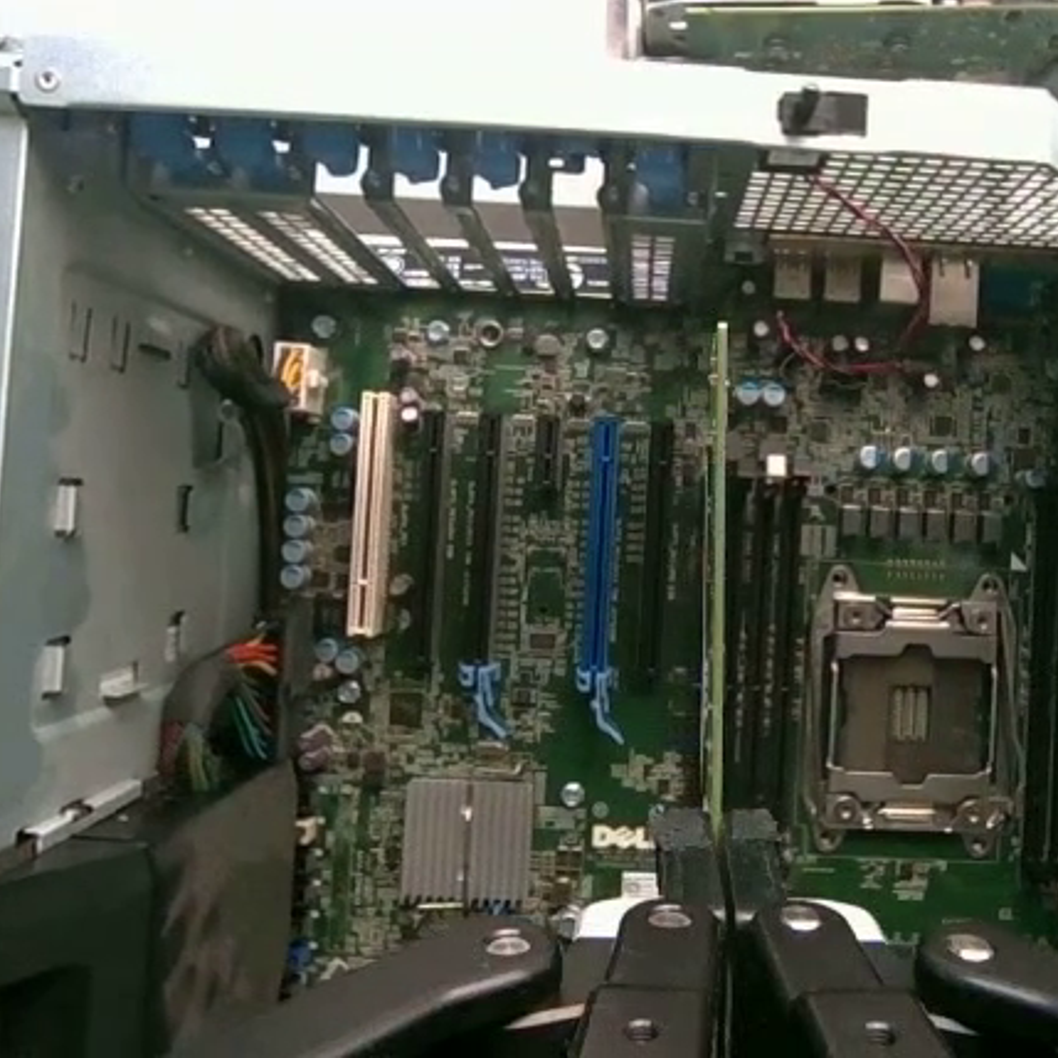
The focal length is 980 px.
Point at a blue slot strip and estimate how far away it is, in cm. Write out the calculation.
Pixel: (595, 674)
Opposite edges: (594, 423), (599, 728)
Size in the image = sqrt((599 - 594)^2 + (728 - 423)^2) = 305 px
True size: about 10.7 cm
Depth = focal length * true size / size in the image = 980 * 10.7 / 305 = 34.4 cm
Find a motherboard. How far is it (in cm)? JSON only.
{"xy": [802, 553], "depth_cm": 35.5}
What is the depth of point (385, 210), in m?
0.256
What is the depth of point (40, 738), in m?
0.226
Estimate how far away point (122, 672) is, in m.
0.261
